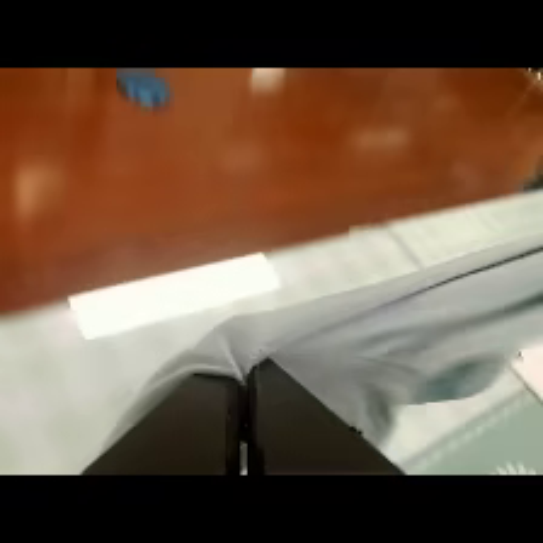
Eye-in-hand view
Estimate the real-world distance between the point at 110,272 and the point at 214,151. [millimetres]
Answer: 408 mm
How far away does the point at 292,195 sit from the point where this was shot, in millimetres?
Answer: 1127 mm
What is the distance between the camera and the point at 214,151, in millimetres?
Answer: 1153 mm
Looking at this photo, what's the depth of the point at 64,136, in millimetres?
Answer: 1042 mm
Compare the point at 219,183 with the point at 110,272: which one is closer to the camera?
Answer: the point at 110,272
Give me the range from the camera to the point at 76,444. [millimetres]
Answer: 673 mm
